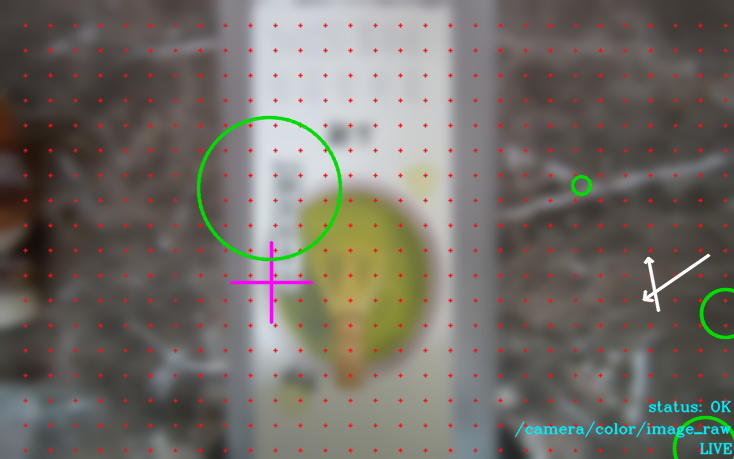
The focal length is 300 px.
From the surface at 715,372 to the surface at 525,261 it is 111 mm.
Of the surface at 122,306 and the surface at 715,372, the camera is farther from the surface at 122,306.
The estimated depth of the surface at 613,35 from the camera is 193 mm.
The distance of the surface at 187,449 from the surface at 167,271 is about 110 mm.
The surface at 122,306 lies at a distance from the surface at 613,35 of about 376 mm.
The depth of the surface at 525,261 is 185 mm.
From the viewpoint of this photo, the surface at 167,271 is 215 mm away.
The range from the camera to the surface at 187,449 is 199 mm.
